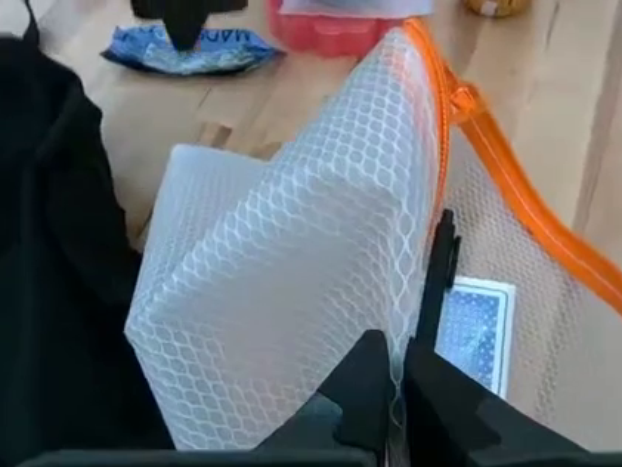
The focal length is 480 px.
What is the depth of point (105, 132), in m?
0.331
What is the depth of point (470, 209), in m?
0.280
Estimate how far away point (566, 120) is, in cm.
30.6
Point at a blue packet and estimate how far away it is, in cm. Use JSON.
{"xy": [229, 52], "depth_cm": 34.3}
